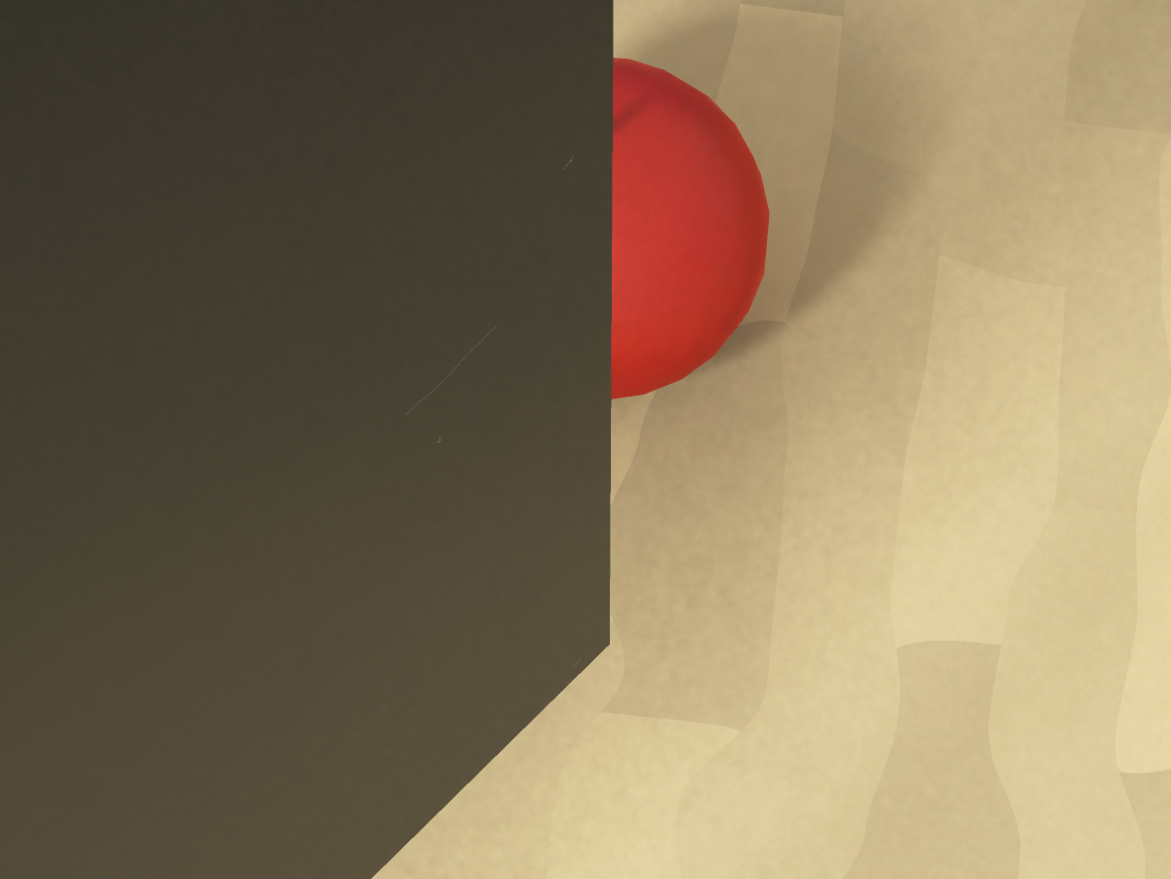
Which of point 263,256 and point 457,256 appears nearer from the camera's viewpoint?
point 263,256

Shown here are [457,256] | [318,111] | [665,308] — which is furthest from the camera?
[665,308]

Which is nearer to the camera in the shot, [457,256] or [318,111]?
[318,111]

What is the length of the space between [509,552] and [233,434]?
8.3cm

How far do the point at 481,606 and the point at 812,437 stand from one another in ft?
0.756

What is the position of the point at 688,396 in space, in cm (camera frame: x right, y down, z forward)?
(1.9, -0.8, 60.7)

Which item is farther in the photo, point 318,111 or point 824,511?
point 824,511

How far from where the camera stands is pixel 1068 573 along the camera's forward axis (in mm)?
590

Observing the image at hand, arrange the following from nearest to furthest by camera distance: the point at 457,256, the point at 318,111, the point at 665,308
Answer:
the point at 318,111
the point at 457,256
the point at 665,308

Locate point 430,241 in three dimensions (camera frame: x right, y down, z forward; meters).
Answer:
(-0.014, -0.018, 0.303)

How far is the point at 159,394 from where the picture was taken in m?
0.280

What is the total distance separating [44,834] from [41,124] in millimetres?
106

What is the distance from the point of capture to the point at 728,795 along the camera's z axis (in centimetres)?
57.2

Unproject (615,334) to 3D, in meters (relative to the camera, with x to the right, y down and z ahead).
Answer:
(0.005, -0.018, 0.567)

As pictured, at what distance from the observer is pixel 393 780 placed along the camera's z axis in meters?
0.396

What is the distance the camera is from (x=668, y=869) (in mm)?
566

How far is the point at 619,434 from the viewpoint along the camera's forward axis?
60.4 centimetres

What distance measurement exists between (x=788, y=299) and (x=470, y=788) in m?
0.113

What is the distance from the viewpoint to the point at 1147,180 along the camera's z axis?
62.8cm

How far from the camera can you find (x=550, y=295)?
33.4 centimetres

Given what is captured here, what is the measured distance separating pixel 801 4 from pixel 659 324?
4.17 inches

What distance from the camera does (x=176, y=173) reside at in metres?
0.257
